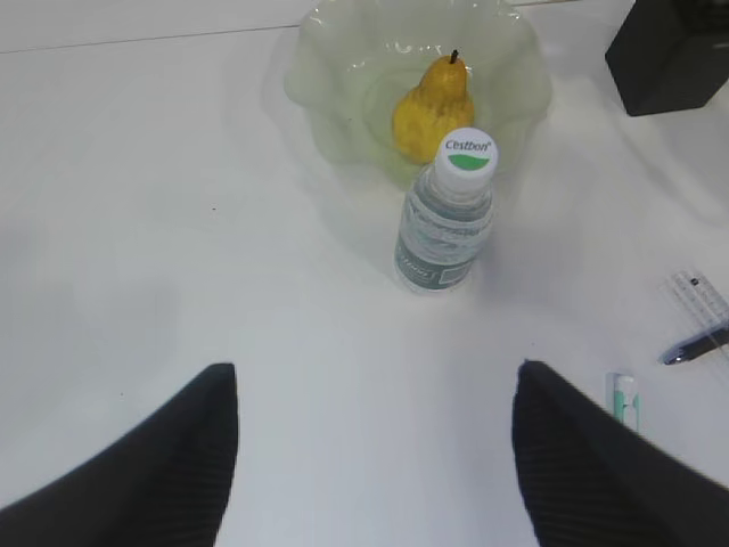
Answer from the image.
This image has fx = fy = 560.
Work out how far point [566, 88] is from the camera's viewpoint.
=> 53.3 centimetres.
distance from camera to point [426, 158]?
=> 46.8 centimetres.
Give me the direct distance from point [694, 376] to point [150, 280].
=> 43.4 centimetres.
